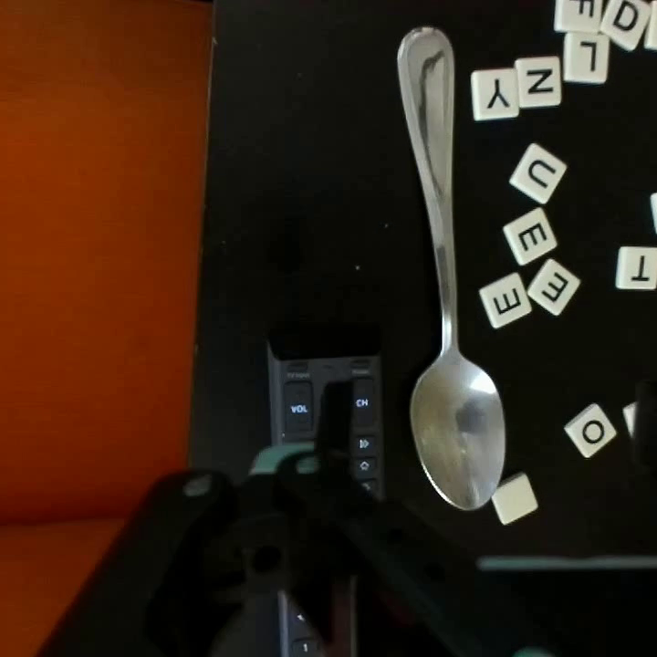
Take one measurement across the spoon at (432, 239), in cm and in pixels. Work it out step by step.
Physical size ≈ 19.1 cm
Edges: (404, 39), (470, 509)
Apparent size = sqrt((470 - 404)^2 + (509 - 39)^2) = 475 px
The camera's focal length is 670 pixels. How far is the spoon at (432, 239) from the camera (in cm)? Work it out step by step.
Distance from the camera = focal length * physical size / apparent size = 670 * 19.1 / 475 = 26.9 cm
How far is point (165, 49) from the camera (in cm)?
64.0
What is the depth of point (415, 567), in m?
0.09
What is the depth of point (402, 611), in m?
0.08
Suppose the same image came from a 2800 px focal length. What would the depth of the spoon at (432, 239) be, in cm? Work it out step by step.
Distance from the camera = focal length * physical size / apparent size = 2800 * 19.1 / 475 = 112.6 cm
